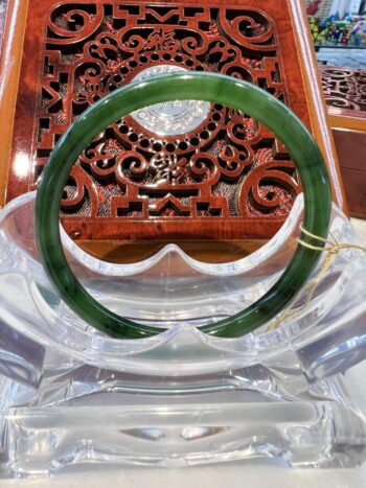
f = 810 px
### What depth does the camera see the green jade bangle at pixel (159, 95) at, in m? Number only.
0.191

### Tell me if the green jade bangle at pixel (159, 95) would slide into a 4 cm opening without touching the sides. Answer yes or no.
No.

